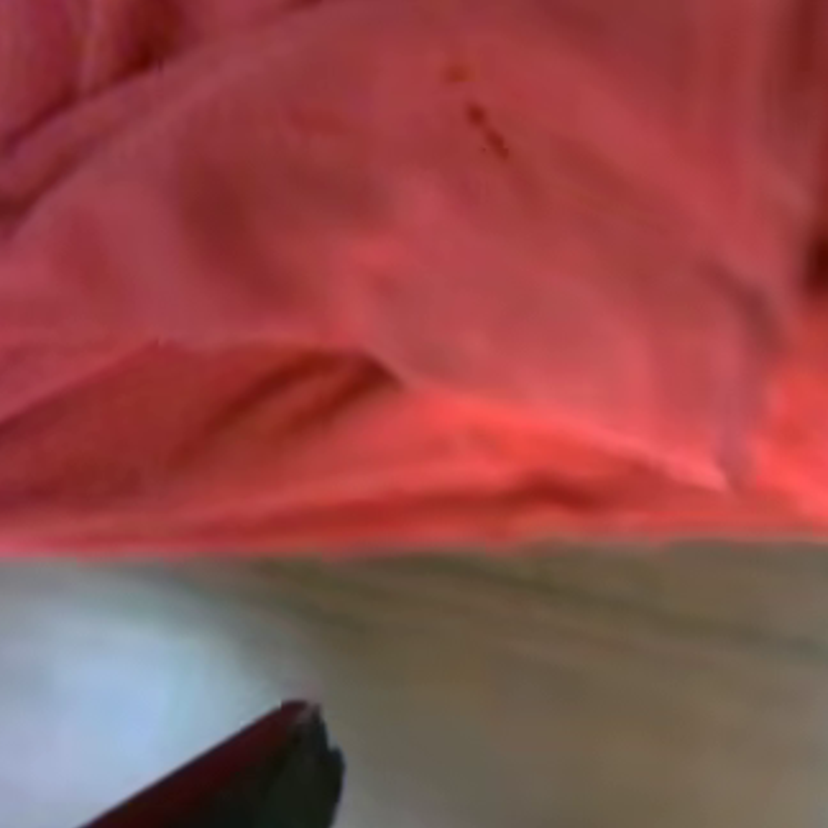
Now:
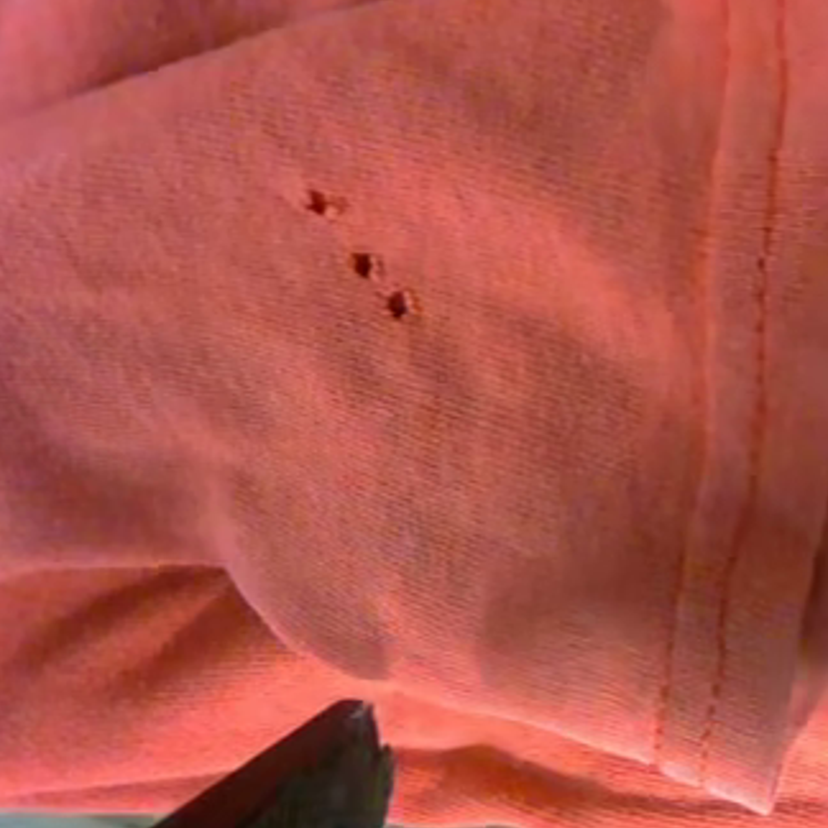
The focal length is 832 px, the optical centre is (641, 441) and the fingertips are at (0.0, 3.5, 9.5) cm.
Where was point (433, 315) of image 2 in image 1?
[518, 147]
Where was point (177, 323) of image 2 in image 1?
[352, 159]
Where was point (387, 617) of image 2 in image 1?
[476, 352]
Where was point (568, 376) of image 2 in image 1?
[602, 182]
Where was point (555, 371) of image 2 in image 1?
[594, 179]
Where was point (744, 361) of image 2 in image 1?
[716, 164]
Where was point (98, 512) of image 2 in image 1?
[286, 299]
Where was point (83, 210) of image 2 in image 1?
[301, 82]
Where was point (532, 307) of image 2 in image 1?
[581, 138]
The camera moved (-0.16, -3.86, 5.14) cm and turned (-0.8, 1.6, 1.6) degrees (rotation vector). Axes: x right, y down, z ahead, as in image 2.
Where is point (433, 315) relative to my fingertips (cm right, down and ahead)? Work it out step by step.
Same point in image 1: (518, 147)
Lens distortion: small
Corrected for the turn = (518, 147) rotated by (0.8, -1.6, -1.6) degrees = (485, 136)
Disparity in y = 136 − 315 = -179 px
Pixels from centre = 136 − 441 = -305 px
Depth = (focal length × move down − pixels from centre × move ahead) ÷ disparity = (832 × (-3.86) − (-305) × 5.14) ÷ (-179) = (-3211.52 − (-1567.7)) ÷ (-179) = -1643.82 ÷ (-179) = 9.2 cm
Right of the camera = (x − centre x) × depth ÷ focal length = (433 − 641) × 9.2 ÷ 832 = -2.3 cm
Down from the camera = (y − centre y) × depth ÷ focal length = (315 − 441) × 9.2 ÷ 832 = -1.4 cm
Offset = (right, down, depth) − fingertips = (-2.3, -1.4, 9.2) − (0.0, 3.5, 9.5) = (-2.3, -4.9, -0.3) cm
Between the fingers? no
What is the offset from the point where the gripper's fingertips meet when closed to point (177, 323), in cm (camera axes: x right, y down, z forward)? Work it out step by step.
Same point in image 1: (352, 159)
Lens distortion: small
Corrected for the turn = (352, 159) rotated by (0.8, -1.6, -1.6) degrees = (316, 152)
Disparity in y = 152 − 323 = -171 px
Pixels from centre = 152 − 441 = -289 px
Depth = (focal length × move down − pixels from centre × move ahead) ÷ disparity = (832 × (-3.86) − (-289) × 5.14) ÷ (-171) = (-3211.52 − (-1485.46)) ÷ (-171) = -1726.06 ÷ (-171) = 10.1 cm
Right of the camera = (x − centre x) × depth ÷ focal length = (177 − 641) × 10.1 ÷ 832 = -5.6 cm
Down from the camera = (y − centre y) × depth ÷ focal length = (323 − 441) × 10.1 ÷ 832 = -1.4 cm
Offset = (right, down, depth) − fingertips = (-5.6, -1.4, 10.1) − (0.0, 3.5, 9.5) = (-5.6, -4.9, 0.6) cm
Between the fingers? no
